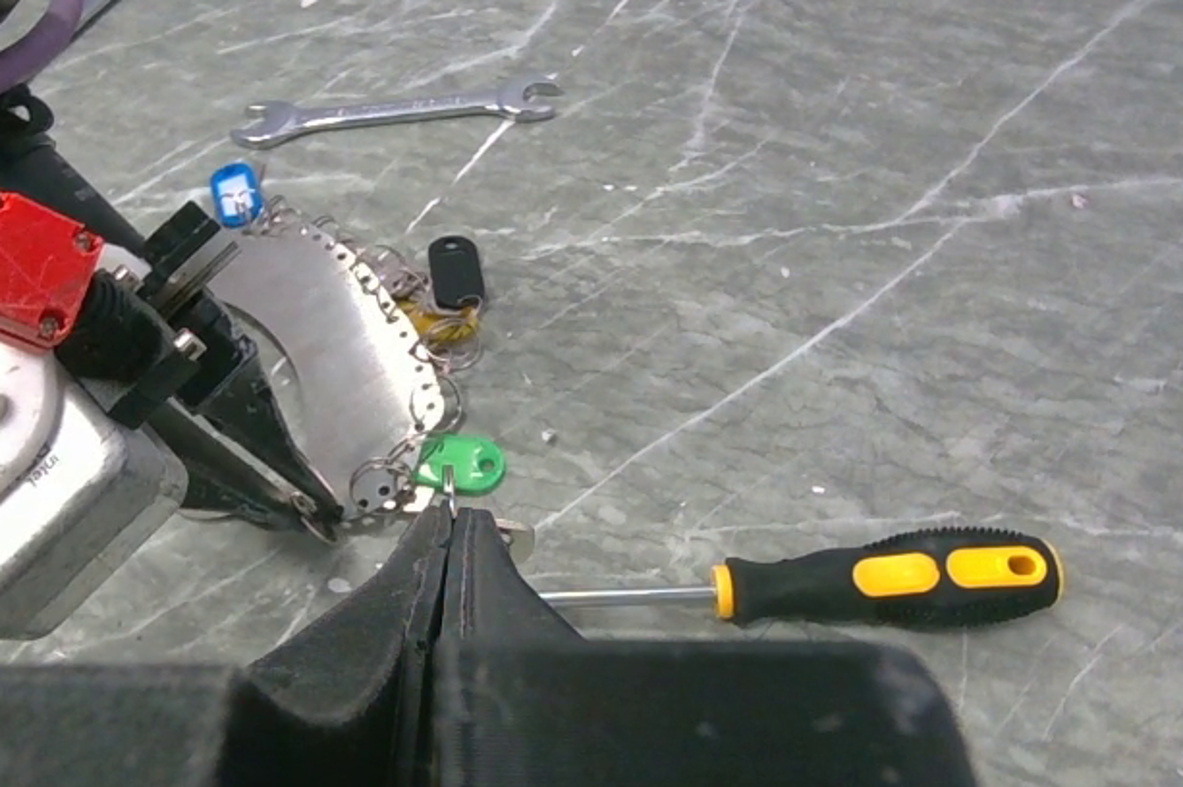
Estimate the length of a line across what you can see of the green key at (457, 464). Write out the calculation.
Physical size: about 3.1 cm
Edges: (422, 461), (505, 469)
Size in pixels = sqrt((505 - 422)^2 + (469 - 461)^2) = 83 px
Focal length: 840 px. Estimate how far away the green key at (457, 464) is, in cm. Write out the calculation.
Depth = focal length * physical size / size in pixels = 840 * 3.1 / 83 = 31.4 cm
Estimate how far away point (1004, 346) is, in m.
0.33
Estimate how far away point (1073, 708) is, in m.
0.25
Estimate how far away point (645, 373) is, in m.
0.33
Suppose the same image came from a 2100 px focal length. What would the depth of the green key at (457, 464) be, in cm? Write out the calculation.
Depth = focal length * physical size / size in pixels = 2100 * 3.1 / 83 = 78.4 cm
